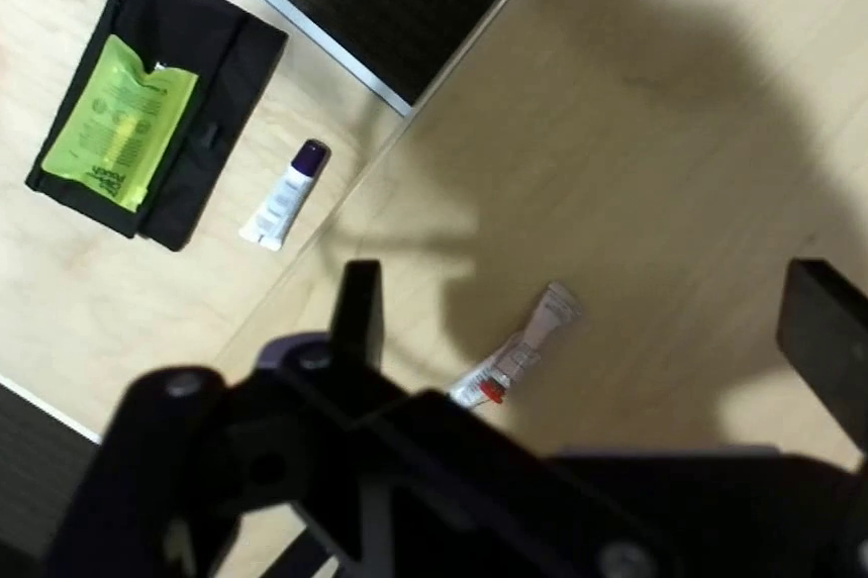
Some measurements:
What is the distance between the camera and the green pouch at pixel column 113, row 139 (m)? Just the number.

0.462

Estimate the camera's range to the small tube at pixel column 266, row 230. Report lengths in m. Just the number.

0.503

How far is it from the small tube at pixel column 266, row 230 over to the black pouch at pixel column 185, row 30 (m)? Just the number.

0.138

